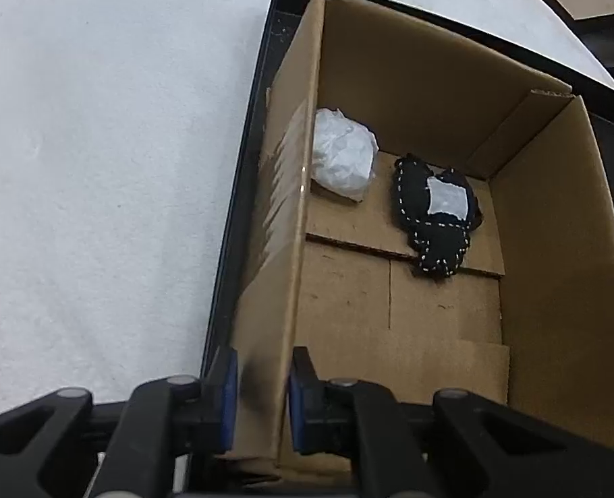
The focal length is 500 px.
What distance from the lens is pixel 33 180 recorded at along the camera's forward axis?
241 mm

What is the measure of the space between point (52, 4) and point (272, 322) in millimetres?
310

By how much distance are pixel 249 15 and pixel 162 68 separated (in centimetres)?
8.9

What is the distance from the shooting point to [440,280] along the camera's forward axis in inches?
10.66

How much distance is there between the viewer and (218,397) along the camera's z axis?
0.345ft

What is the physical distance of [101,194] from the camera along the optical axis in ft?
0.814

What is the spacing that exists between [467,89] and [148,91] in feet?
0.614

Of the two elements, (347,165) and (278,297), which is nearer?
(278,297)

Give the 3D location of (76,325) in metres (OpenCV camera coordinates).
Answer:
(-0.106, 0.036, 0.214)

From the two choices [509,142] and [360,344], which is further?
[509,142]

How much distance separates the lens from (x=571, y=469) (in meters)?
0.065

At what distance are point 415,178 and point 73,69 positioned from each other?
0.728 feet

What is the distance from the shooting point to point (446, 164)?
29.6 cm

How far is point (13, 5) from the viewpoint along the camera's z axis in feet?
0.968

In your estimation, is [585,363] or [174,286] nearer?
[585,363]

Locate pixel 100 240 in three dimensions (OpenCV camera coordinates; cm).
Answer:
(-10.3, -0.4, 23.7)

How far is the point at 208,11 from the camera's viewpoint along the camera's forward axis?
0.335m

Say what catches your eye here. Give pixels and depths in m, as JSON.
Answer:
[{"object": "open cardboard box", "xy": [562, 235], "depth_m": 0.235}, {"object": "black tray", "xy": [235, 208], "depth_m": 0.237}]
